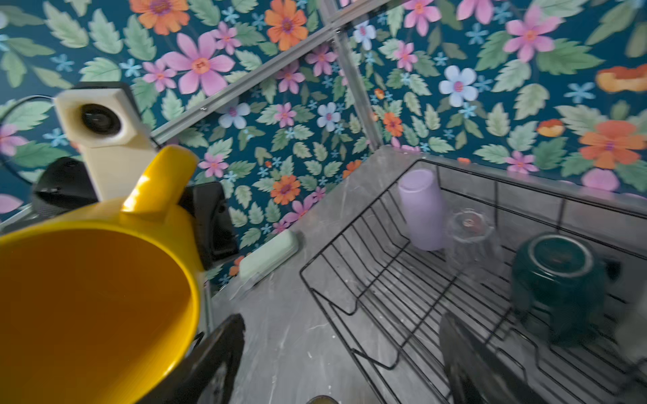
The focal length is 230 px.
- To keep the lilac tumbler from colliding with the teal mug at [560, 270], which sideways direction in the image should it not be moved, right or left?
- Right
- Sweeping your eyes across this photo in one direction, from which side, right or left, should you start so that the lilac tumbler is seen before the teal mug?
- Left
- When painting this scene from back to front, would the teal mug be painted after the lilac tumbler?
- Yes
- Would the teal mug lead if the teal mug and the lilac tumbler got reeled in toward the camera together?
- Yes
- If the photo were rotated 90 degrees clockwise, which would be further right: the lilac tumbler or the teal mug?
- The lilac tumbler
